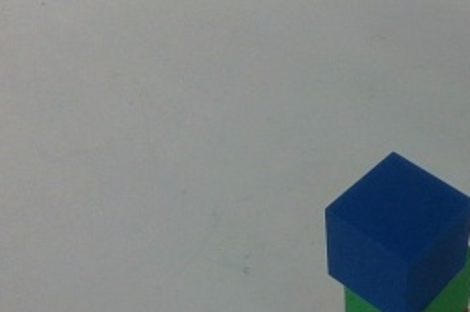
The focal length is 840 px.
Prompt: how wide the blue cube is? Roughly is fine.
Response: Approximately 68 millimeters

